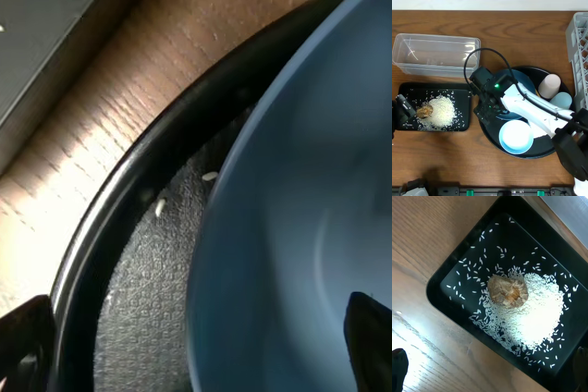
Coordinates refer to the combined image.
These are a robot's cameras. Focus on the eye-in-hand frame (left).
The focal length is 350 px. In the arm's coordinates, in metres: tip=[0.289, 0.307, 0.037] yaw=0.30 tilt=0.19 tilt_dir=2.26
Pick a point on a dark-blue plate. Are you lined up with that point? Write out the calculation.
Dark-blue plate: pixel (378, 163)
Where the gripper would land: (199, 323)
Error right in the picture ≈ 0.053 m
Error up in the picture ≈ 0.039 m
Picture right, in the arm's axes = (cos(yaw), sin(yaw)) = (cos(0.30), sin(0.30)) = (0.955, 0.296)
Picture up, in the arm's axes = (-sin(yaw), cos(yaw)) = (-0.296, 0.955)
Move = error right × picture right + error up × picture up = 0.053 × (0.955, 0.296) + 0.039 × (-0.296, 0.955) = (0.039, 0.053) m
New position = tip + move = (0.289, 0.307) + (0.039, 0.053) = (0.328, 0.360) m
Distance to move = √(0.039² + 0.053²) = 0.066 m
Lined up (within 0.02 m)? 0.066 ≥ 0.02, so no
